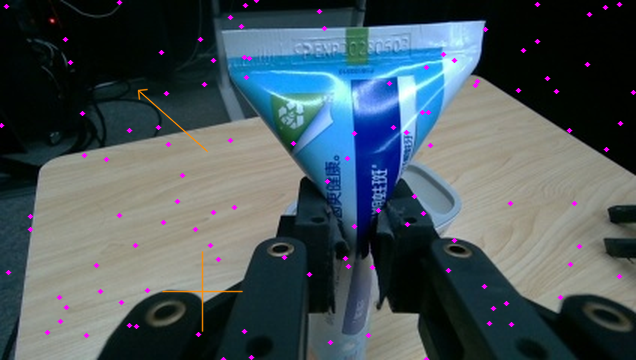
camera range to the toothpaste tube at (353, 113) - 0.08 m
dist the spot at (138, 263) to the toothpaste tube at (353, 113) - 0.34 m
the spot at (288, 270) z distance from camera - 0.06 m
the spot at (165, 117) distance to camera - 1.53 m
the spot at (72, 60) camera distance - 1.47 m
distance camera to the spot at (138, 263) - 0.34 m
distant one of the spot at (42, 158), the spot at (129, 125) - The spot at (129, 125)
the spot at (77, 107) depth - 1.38 m
